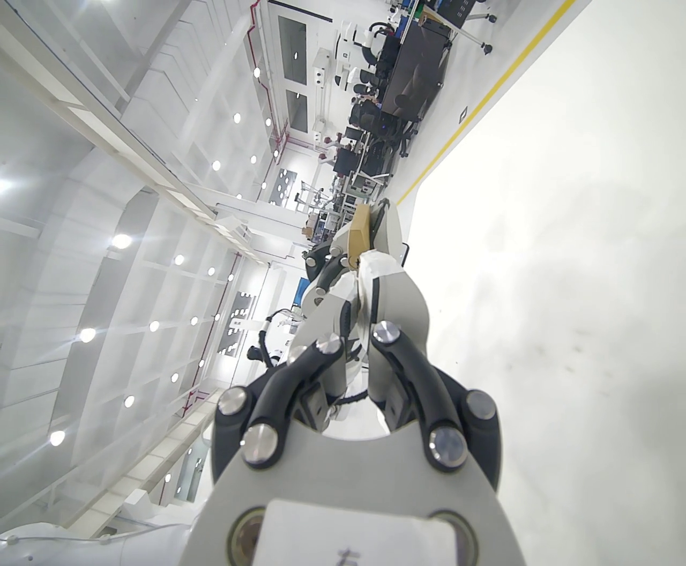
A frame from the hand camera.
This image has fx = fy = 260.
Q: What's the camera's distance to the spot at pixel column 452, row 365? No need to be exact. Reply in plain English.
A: It's roughly 0.35 meters from the lens.
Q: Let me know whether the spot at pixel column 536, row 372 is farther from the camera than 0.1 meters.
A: Yes.
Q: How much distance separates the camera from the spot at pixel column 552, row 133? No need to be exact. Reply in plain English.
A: Estimated at 0.27 meters.
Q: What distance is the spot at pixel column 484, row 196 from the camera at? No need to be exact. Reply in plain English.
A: That's 0.38 meters.
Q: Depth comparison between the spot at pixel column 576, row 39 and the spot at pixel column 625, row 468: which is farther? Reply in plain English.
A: The spot at pixel column 576, row 39 is further away.
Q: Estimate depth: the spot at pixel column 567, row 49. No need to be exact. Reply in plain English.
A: Maybe 0.27 meters.
